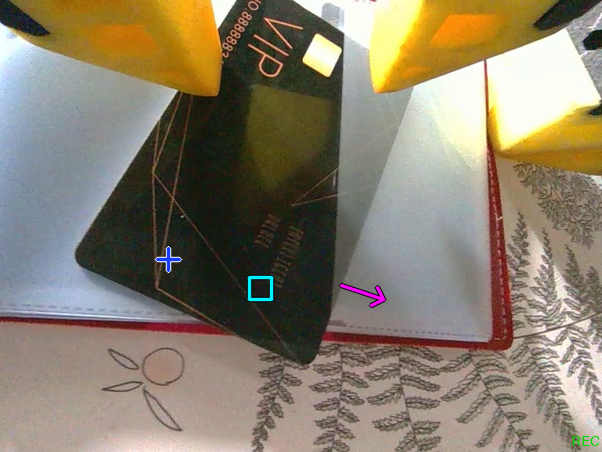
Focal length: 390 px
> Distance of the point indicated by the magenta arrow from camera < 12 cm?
Yes.
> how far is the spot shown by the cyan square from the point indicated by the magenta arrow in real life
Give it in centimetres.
Approximately 3.3 cm.
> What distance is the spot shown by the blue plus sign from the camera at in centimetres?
Approximately 8.0 cm.
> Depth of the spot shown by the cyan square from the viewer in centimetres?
Approximately 8.6 cm.
